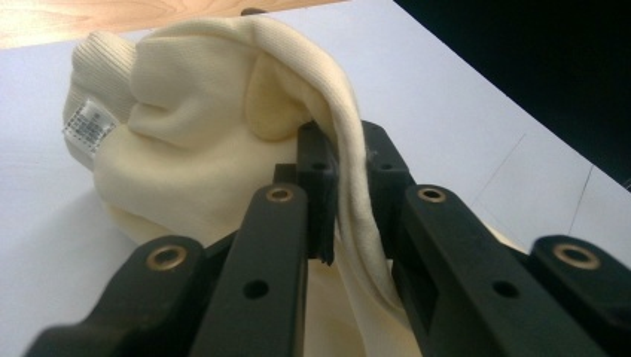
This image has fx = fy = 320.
Operator: Looking at this photo, what's the depth of the small white label, in m? Just the number.
Robot: 0.128
Operator: Looking at this photo, what's the depth of the cloth, in m? Just the number.
Robot: 0.114
Operator: Is the small white label small enough across to fit a 0.03 m opening?
Robot: Yes.
Operator: How far is the cloth at 209,91 to the small white label at 91,124, in m? Just the number.
Robot: 0.054
